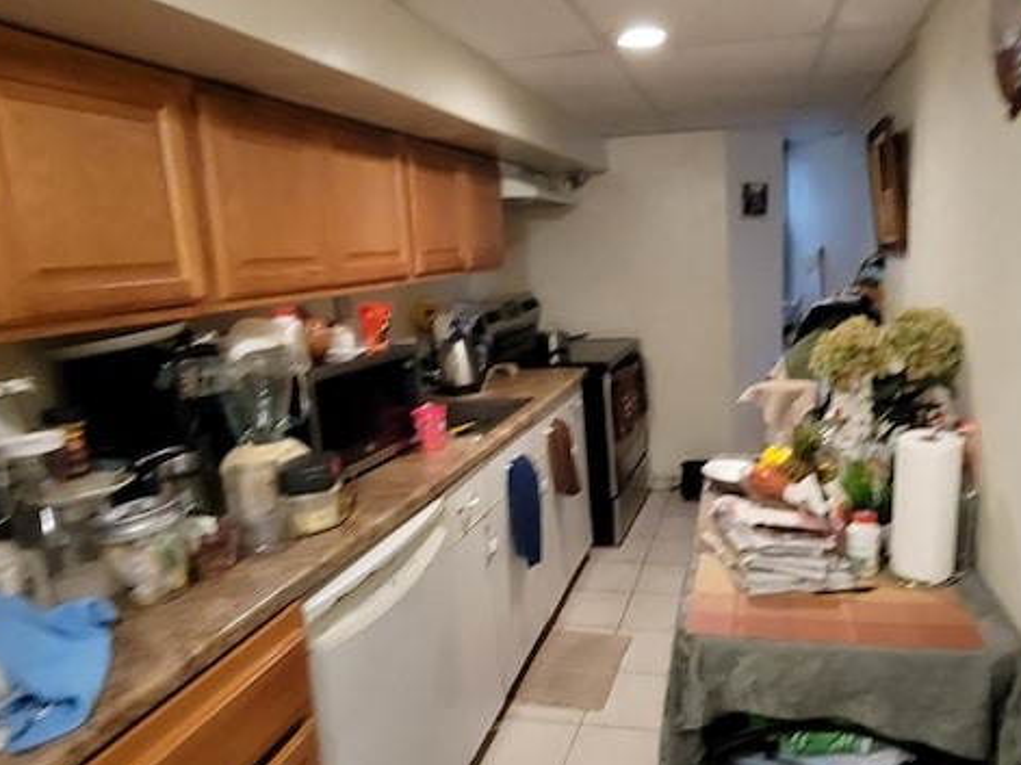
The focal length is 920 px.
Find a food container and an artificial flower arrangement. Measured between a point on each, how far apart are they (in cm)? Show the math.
Food container: pixel (146, 547), depth ~ 140.2 cm
Artificial flower arrangement: pixel (883, 393), depth ~ 185.6 cm
Gap in the image plane ~ 127.2 cm
Depth gap = 185.6 - 140.2 = 45.4 cm
Straight-line distance = sqrt(gap in the image plane**2 + depth gap**2) = sqrt(127.2**2 + 45.4**2) = 135.1 cm
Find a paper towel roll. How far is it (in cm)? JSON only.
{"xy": [926, 506], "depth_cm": 166.0}
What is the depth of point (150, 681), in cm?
119.1
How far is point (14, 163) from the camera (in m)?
1.293
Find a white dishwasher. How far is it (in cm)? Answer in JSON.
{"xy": [386, 720], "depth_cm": 167.5}
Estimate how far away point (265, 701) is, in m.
1.364
